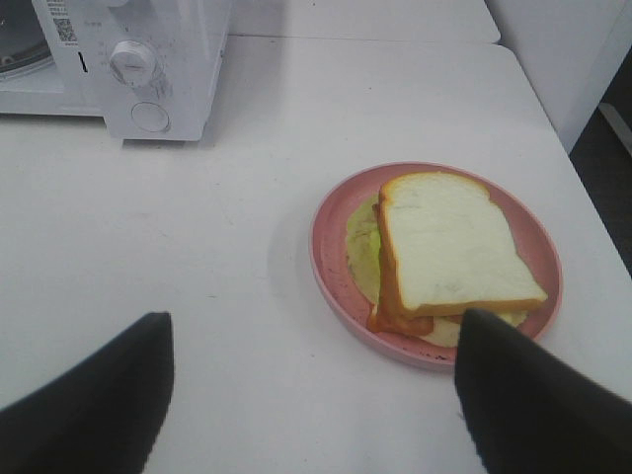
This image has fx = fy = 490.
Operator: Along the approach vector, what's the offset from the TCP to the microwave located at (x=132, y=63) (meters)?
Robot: about 0.349 m
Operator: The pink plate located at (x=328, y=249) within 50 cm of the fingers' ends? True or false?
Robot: true
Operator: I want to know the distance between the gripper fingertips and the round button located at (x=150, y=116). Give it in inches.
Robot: about 16.7 in
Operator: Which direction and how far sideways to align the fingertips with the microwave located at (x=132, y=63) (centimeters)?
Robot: left 15.0 cm
